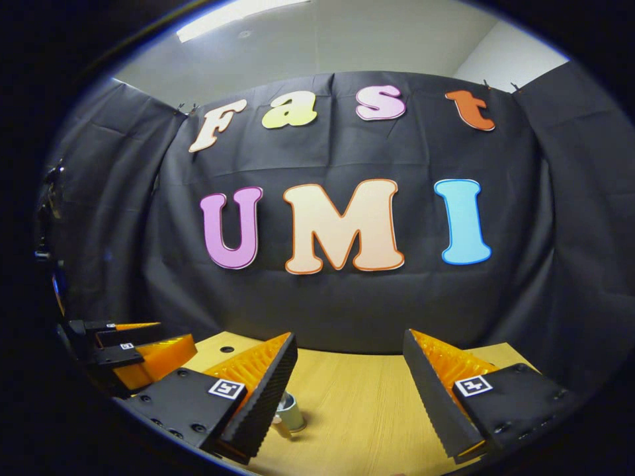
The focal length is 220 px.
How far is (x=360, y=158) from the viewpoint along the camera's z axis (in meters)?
0.642

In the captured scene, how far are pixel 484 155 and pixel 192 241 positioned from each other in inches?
44.70

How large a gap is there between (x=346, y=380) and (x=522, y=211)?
2.730 ft

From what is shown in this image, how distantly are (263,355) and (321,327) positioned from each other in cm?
59.5

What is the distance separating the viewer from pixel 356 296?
2.013 ft

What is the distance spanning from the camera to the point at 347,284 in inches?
24.56

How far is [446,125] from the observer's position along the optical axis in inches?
22.78

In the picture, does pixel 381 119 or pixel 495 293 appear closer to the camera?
pixel 495 293

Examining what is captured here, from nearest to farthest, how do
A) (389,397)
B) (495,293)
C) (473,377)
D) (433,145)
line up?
(473,377) → (389,397) → (495,293) → (433,145)

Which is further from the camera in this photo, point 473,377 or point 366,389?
point 366,389

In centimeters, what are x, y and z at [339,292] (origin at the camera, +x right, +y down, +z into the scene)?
(6.5, 18.9, 63.0)

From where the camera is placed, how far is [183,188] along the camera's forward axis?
2.335 feet

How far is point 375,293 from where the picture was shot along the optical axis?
596mm

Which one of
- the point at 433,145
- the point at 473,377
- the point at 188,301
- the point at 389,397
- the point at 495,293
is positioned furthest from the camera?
the point at 188,301

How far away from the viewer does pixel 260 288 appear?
70.0 centimetres

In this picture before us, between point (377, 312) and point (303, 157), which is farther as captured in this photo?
point (303, 157)

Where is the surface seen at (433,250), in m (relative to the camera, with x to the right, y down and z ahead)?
(0.336, 0.040, 0.554)

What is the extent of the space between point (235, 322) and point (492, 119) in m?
1.398

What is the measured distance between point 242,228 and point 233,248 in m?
0.093

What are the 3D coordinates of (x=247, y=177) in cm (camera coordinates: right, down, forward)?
(-26.2, -24.6, 71.6)

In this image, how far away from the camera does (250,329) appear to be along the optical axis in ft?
2.334

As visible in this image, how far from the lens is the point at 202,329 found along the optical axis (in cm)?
70.8

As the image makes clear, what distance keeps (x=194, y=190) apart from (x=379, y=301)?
0.821 m
